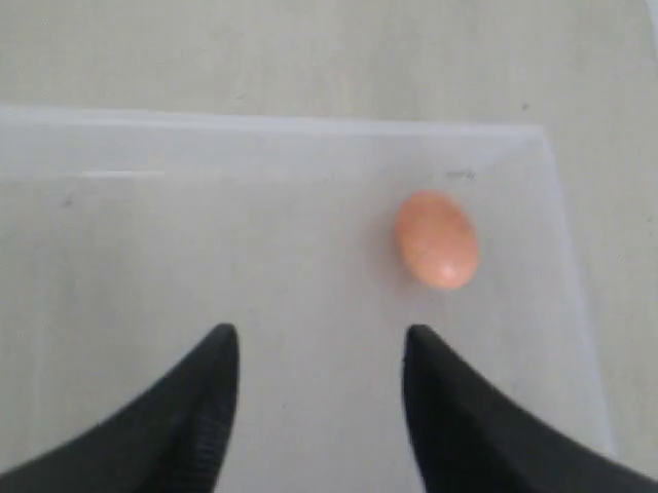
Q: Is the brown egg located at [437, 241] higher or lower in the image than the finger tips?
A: The brown egg located at [437, 241] is higher in the image.
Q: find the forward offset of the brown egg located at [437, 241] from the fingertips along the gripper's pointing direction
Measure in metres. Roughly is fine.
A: The approach-axis offset between the TCP and the brown egg located at [437, 241] is 0.15 m.
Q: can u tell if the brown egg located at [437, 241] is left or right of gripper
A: In this image, the brown egg located at [437, 241] sits on the gripper's right.
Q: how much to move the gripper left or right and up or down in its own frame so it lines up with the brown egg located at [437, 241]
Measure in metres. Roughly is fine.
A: The in-plane displacement from the gripper axis to the brown egg located at [437, 241] amounts to 0.06 m right and 0.03 m down.
